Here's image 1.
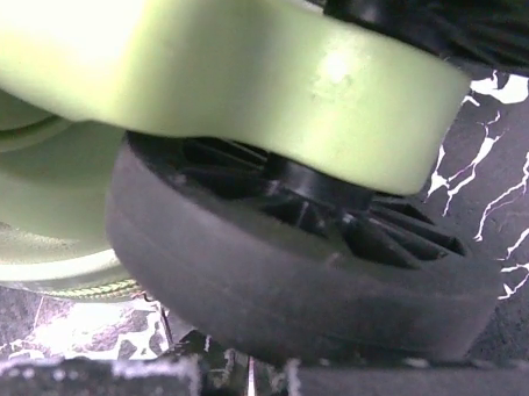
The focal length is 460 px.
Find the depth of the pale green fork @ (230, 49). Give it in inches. 3 in
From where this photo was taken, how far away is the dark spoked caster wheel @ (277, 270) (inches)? 2 in
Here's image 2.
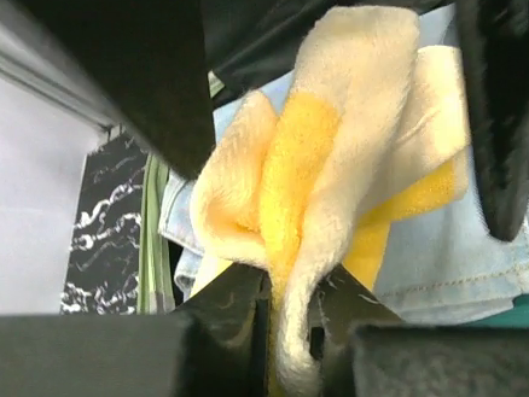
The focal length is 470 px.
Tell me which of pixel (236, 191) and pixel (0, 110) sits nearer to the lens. Pixel (236, 191)
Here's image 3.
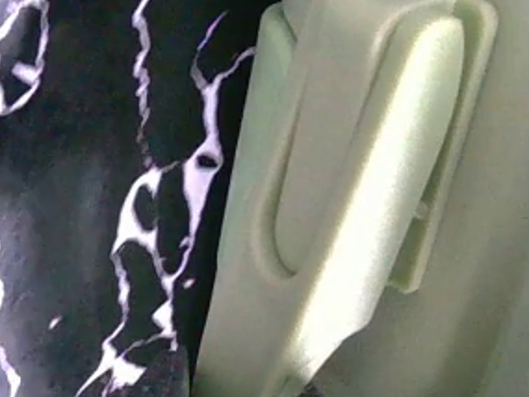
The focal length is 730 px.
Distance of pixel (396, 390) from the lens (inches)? 5 in
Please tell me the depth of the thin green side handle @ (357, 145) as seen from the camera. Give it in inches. 4 in
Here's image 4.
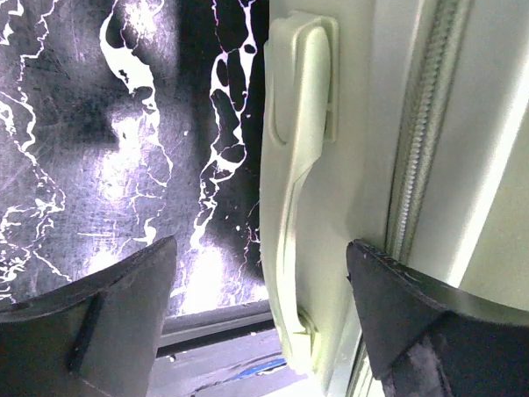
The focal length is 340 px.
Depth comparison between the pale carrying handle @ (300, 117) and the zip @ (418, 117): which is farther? The pale carrying handle
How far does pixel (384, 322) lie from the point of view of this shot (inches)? 4 in
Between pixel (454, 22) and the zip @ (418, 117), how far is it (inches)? 1 in
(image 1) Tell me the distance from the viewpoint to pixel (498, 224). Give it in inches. 9 in
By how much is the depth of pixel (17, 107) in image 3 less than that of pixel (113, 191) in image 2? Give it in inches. 20 in
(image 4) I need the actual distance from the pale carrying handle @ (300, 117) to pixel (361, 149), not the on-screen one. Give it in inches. 1 in
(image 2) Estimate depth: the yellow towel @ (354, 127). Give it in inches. 4 in
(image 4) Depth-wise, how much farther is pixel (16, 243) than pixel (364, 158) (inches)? 2 in
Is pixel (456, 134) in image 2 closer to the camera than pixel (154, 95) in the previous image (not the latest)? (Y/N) Y
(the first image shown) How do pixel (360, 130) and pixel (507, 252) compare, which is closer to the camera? Pixel (360, 130)
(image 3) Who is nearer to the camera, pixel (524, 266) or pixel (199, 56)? Pixel (524, 266)
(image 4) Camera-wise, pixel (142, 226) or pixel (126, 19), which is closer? Pixel (126, 19)
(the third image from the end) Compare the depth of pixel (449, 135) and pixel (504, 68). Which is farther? Pixel (449, 135)
